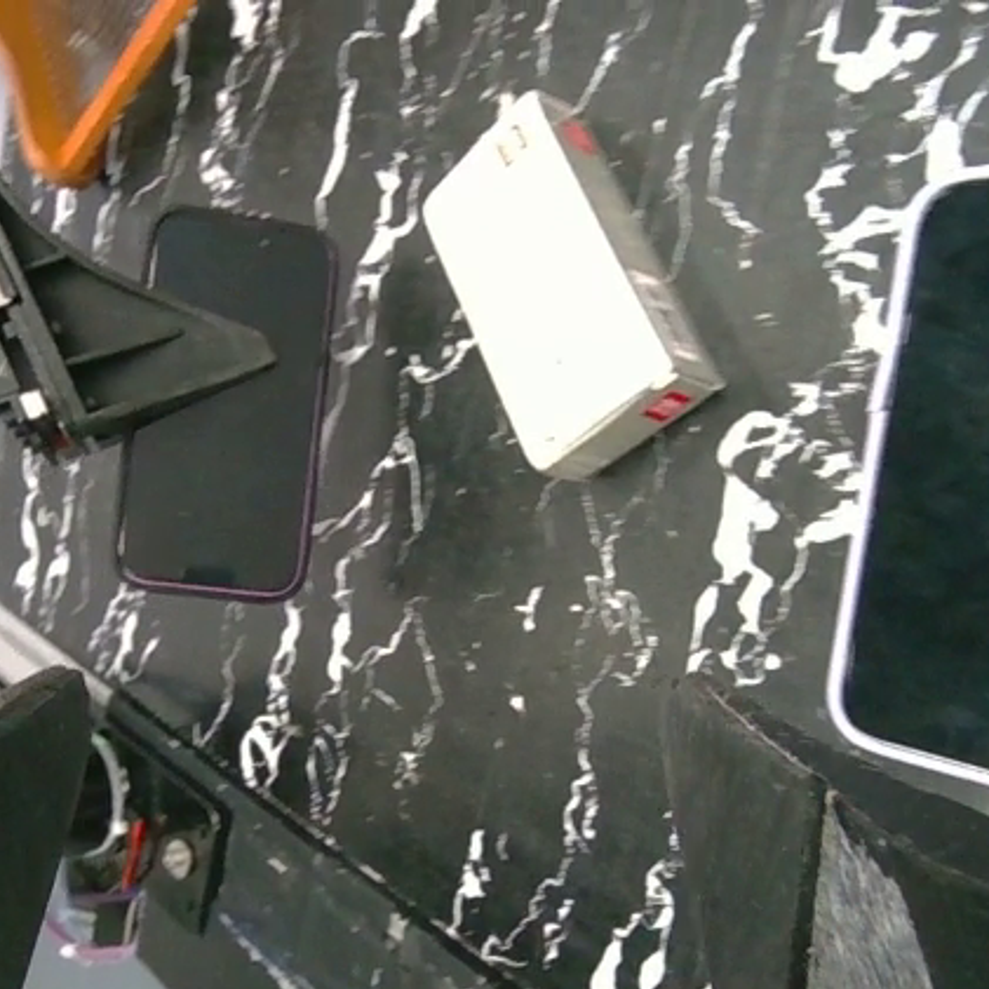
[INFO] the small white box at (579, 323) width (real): 60 millimetres.
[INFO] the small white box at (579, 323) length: 114 millimetres.
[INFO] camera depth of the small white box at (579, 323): 309 millimetres.
